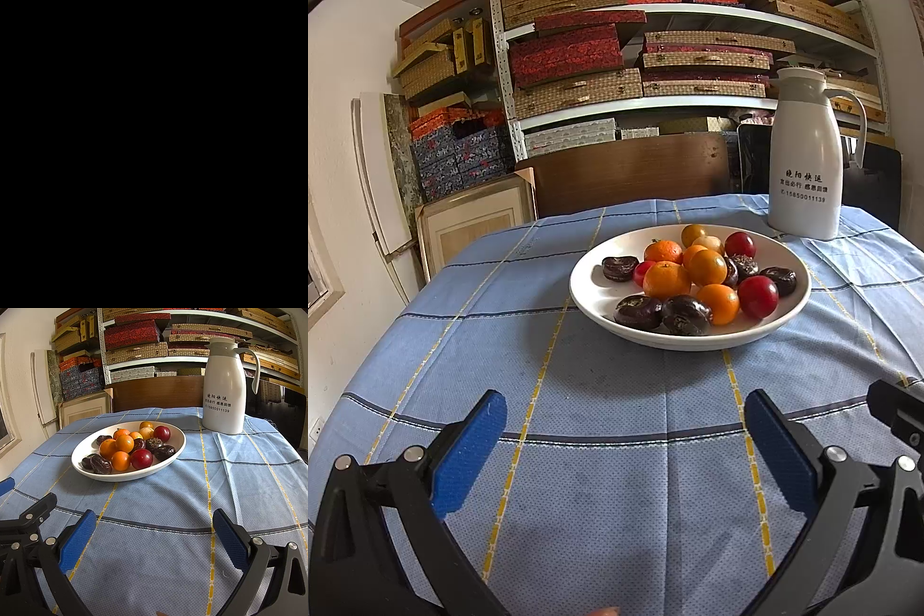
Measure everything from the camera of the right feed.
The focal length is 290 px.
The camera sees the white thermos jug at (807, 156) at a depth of 0.33 meters.
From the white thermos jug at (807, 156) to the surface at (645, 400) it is 0.43 meters.
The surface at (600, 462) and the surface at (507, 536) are 0.08 meters apart.
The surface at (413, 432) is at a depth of 0.20 meters.
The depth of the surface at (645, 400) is 0.21 meters.
